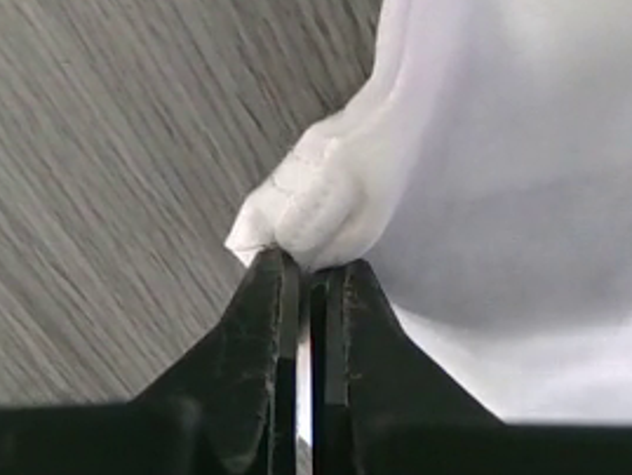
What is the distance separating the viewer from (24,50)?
132 mm

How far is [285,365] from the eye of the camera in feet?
0.323

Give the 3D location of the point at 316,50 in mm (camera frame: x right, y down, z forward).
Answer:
(0, -26, 126)

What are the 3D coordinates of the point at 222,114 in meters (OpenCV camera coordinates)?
(-0.014, -0.018, 0.136)

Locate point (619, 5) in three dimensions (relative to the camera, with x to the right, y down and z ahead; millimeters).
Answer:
(39, -30, 116)

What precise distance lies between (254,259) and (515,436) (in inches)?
4.27

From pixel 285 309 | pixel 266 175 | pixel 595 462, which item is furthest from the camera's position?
pixel 266 175

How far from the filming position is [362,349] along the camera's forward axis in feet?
0.330

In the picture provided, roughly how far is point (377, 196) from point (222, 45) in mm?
32

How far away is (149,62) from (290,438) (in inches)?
2.81

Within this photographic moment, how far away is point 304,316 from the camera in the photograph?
11.9 centimetres

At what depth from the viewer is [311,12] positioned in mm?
122

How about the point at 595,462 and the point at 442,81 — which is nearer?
the point at 595,462

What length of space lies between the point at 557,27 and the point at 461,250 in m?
0.041

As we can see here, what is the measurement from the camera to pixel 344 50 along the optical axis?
126mm

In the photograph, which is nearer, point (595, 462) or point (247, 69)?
point (595, 462)

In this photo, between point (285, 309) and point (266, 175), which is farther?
point (266, 175)

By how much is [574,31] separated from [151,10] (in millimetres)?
57

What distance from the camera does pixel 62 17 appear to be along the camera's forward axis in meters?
0.128

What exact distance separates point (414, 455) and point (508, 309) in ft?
0.404

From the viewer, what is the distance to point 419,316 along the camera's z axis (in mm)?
156

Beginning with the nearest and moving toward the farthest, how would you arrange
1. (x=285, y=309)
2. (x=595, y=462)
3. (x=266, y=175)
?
(x=595, y=462) → (x=285, y=309) → (x=266, y=175)

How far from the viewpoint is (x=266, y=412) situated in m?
0.084
